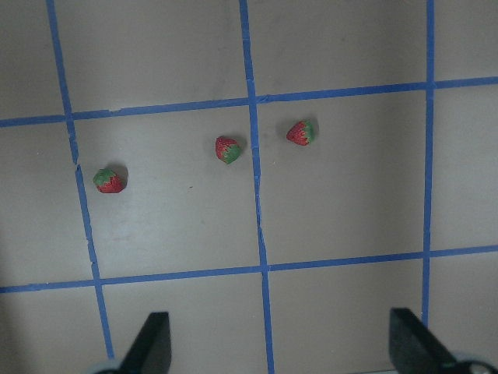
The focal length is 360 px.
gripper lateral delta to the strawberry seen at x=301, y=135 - 50 millimeters right.
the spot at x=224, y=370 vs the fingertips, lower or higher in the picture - Lower.
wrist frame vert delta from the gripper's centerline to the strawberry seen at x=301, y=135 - 92 millimeters up.
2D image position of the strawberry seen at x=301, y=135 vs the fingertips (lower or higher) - Higher.
